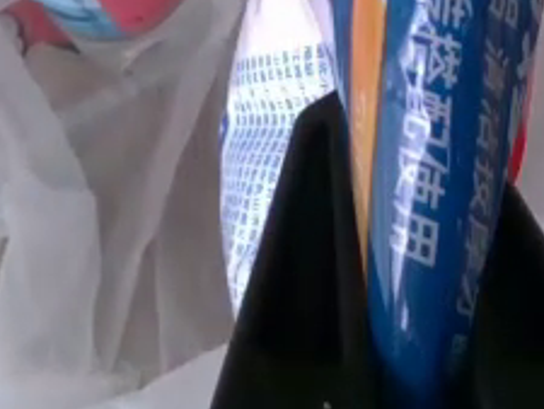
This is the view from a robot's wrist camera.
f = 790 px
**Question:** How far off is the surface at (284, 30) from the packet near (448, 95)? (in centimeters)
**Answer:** 6.5

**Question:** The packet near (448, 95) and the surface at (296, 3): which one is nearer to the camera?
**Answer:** packet near (448, 95)

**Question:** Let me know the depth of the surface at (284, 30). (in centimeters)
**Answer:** 13.1

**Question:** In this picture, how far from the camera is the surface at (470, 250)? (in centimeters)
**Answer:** 7.5

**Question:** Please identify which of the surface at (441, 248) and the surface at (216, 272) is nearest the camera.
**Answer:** surface at (441, 248)

